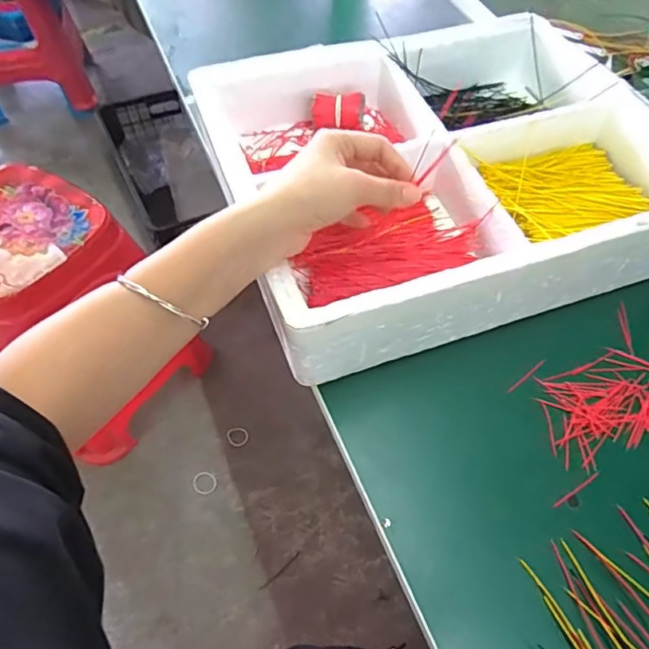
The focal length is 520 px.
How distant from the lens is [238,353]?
1292 millimetres

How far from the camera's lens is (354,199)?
0.35 m

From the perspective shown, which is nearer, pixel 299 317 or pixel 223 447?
pixel 299 317

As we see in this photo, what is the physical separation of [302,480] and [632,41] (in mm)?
949

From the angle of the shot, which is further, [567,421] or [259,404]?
[259,404]

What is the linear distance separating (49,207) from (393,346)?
817 mm

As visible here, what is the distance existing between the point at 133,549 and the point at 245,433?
32.9 centimetres

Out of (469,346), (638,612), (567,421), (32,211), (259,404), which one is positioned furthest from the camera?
(259,404)

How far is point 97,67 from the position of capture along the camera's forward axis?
82.85 inches

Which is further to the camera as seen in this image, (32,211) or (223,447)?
(223,447)

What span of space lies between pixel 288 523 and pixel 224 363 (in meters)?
0.43

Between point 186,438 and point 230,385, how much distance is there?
16.3cm

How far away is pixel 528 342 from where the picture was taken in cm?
41.4

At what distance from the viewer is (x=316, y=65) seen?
532 mm

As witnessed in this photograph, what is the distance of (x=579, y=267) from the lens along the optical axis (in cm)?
38.9

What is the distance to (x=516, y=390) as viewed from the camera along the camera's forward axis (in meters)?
0.39

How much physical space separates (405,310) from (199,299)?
0.14 m

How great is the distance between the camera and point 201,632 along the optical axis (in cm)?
96.2

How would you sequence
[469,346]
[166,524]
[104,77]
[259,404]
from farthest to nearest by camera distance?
[104,77] > [259,404] > [166,524] > [469,346]

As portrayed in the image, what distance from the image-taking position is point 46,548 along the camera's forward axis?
0.757ft

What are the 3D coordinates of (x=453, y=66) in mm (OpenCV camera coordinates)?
(139, -268, 573)

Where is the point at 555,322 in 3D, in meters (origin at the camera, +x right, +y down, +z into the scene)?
(0.197, -0.001, 0.425)

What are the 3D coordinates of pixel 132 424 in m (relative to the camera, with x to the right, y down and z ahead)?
(-0.423, 0.229, 1.176)
